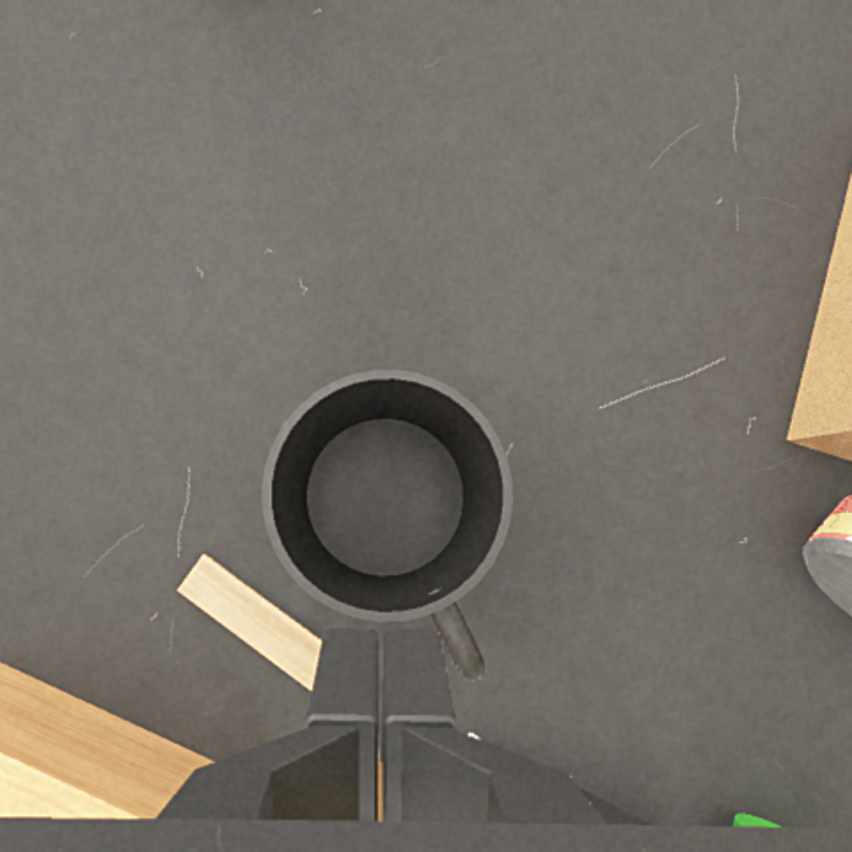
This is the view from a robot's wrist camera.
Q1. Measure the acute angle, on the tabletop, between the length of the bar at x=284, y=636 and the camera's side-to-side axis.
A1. 35°

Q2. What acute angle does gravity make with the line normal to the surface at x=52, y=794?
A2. 0°

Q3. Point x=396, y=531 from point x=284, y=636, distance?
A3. 3 inches

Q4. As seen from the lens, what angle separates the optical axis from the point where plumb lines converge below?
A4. 8°

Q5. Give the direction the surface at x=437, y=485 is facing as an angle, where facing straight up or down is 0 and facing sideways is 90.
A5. 0°

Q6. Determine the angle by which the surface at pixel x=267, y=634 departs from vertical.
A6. 90°

